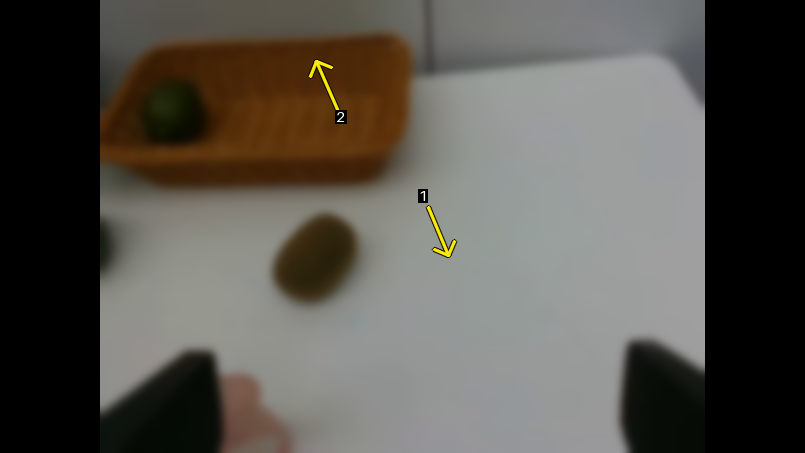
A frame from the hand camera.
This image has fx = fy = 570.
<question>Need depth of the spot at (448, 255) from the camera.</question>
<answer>0.486 meters.</answer>
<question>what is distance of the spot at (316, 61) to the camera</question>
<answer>0.638 meters.</answer>
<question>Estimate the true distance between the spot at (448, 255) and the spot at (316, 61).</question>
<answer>0.289 meters.</answer>
